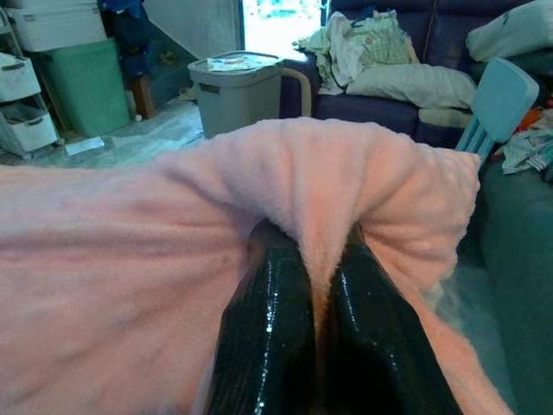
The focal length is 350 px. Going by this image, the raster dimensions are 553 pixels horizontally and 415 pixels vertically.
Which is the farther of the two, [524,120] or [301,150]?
[524,120]

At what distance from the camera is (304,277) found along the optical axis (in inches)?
2.58

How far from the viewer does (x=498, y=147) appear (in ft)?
3.489

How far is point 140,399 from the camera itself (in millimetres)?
92

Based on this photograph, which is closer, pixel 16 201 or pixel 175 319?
pixel 175 319

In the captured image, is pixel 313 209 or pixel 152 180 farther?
pixel 152 180

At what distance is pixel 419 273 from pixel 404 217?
23mm

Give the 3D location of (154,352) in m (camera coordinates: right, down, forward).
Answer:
(-0.033, 0.040, 0.098)

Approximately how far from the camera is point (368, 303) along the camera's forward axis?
62 millimetres

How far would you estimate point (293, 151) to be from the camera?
0.093 metres

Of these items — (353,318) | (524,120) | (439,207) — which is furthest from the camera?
(524,120)

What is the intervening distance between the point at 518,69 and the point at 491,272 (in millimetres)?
595

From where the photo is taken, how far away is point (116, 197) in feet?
0.391

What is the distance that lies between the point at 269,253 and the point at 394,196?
53 millimetres

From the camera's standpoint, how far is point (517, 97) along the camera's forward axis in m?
0.979

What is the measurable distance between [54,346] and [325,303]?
8.0 centimetres

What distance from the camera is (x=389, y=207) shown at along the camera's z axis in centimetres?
10.5

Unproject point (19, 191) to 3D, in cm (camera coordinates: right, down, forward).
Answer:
(-10.3, -0.6, 14.2)

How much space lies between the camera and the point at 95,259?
0.110 m

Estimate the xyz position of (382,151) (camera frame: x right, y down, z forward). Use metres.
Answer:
(0.031, -0.016, 0.103)

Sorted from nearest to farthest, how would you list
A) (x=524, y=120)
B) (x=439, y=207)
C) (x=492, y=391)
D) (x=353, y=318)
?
(x=353, y=318) < (x=492, y=391) < (x=439, y=207) < (x=524, y=120)

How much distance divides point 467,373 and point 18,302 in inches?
4.97
